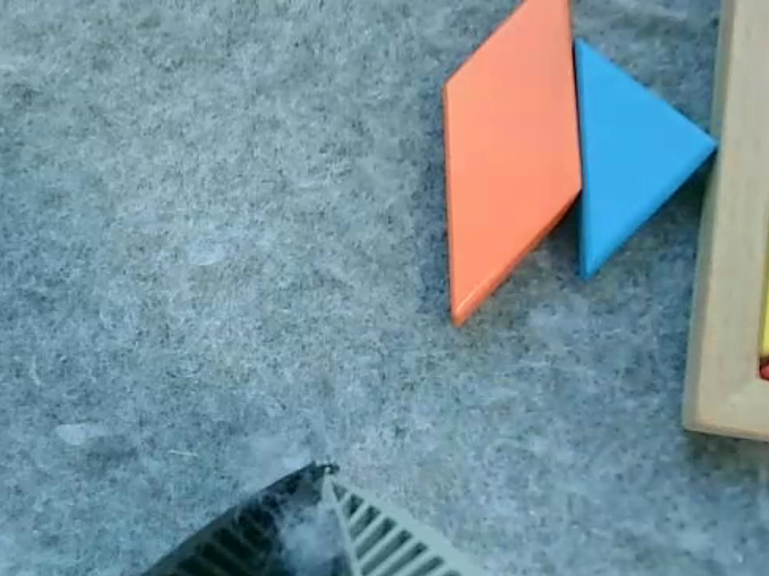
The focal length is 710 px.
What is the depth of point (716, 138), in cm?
13.2
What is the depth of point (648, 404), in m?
0.133
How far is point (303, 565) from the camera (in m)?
0.111
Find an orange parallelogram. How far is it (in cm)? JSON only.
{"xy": [512, 150], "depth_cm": 13.6}
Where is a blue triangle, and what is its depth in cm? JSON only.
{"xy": [630, 150], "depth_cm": 13.2}
